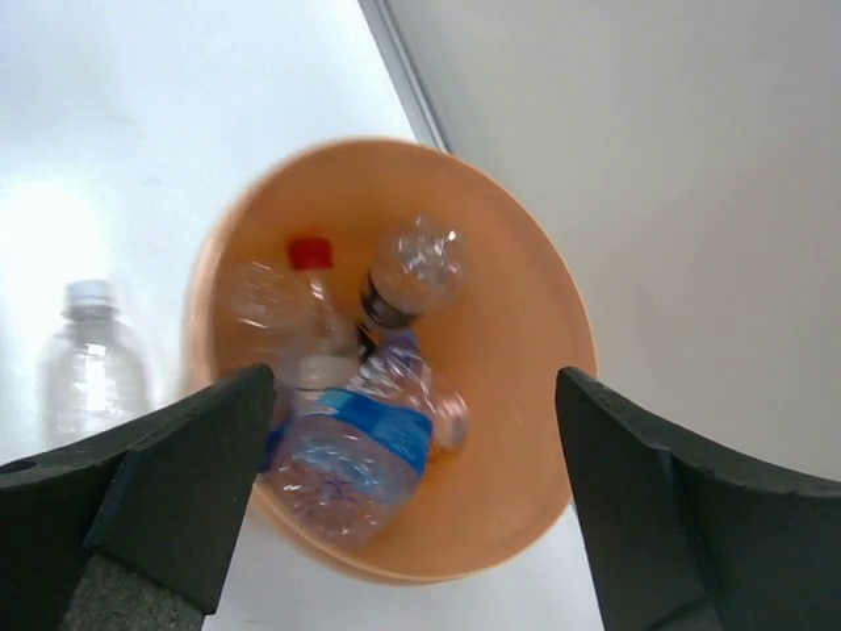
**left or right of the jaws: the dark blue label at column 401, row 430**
left

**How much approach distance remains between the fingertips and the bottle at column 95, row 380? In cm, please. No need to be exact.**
13 centimeters

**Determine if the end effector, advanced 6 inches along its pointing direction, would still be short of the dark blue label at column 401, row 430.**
no

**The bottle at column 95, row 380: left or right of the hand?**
left

